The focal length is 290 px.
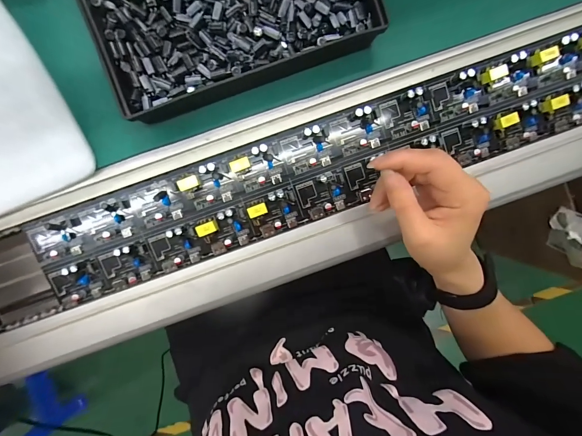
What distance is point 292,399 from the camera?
26.9 centimetres

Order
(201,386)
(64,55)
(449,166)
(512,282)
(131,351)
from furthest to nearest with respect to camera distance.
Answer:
1. (512,282)
2. (131,351)
3. (201,386)
4. (64,55)
5. (449,166)

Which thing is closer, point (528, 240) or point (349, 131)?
point (349, 131)

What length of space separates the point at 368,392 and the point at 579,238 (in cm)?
72.5

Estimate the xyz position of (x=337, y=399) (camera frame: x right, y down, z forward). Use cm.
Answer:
(3.9, 15.2, 24.7)

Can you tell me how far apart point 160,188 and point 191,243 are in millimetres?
61

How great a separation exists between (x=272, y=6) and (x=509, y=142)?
0.846ft

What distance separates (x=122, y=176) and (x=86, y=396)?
45.98 inches

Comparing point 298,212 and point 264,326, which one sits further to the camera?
point 264,326

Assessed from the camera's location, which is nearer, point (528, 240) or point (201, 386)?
point (201, 386)

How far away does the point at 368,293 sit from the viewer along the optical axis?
1.391 ft

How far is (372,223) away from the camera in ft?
0.95

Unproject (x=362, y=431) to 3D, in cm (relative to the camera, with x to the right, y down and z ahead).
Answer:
(5.1, 15.4, 21.1)

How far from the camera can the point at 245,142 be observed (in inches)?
11.19

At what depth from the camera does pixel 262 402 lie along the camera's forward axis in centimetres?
29.5

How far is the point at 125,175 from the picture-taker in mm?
278

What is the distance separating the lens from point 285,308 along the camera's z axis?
18.22 inches

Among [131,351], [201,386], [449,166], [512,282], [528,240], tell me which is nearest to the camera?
[449,166]

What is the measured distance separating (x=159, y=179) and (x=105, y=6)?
14.2cm

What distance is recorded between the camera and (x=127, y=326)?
0.29 metres

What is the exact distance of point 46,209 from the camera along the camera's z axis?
27.3 centimetres

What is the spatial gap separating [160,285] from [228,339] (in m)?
0.21

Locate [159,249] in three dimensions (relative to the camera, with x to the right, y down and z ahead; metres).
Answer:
(-0.131, 0.032, 0.293)
